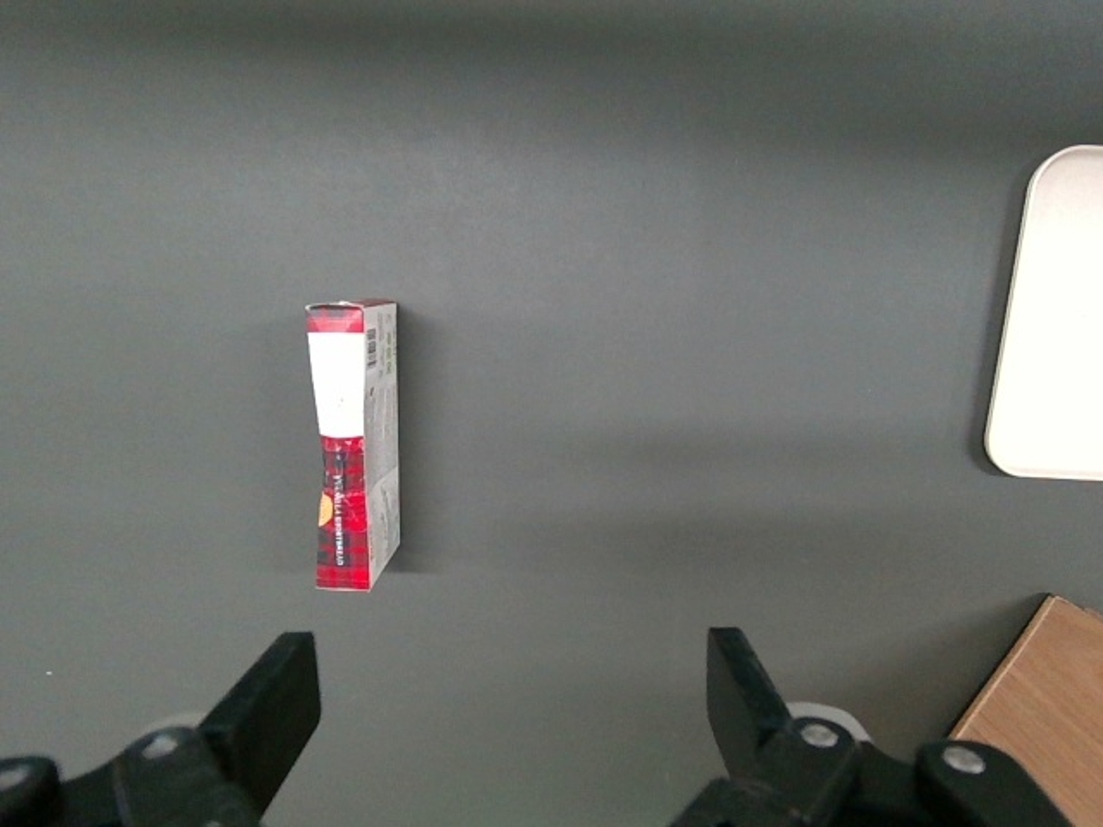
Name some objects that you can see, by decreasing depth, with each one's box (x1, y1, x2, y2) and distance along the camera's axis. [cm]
white tray: [986, 146, 1103, 481], 54.0 cm
brown wooden block: [951, 596, 1103, 827], 53.6 cm
red and white box: [307, 300, 400, 591], 43.1 cm

